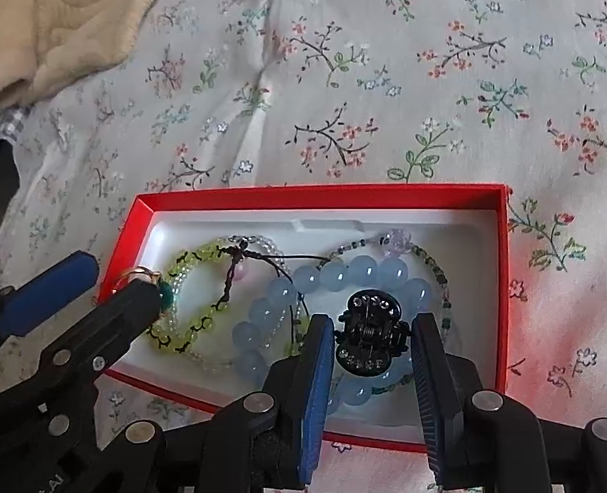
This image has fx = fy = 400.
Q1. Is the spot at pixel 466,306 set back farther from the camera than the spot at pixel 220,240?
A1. no

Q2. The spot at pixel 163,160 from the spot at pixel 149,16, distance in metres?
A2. 0.24 m

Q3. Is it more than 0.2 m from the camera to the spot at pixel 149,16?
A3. yes

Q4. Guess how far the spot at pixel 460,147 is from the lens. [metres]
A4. 0.20 m

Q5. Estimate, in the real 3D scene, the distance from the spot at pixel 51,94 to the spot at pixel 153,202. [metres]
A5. 0.47 m

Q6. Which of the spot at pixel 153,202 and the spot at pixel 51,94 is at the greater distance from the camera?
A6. the spot at pixel 51,94

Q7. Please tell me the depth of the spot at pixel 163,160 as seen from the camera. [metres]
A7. 0.28 m

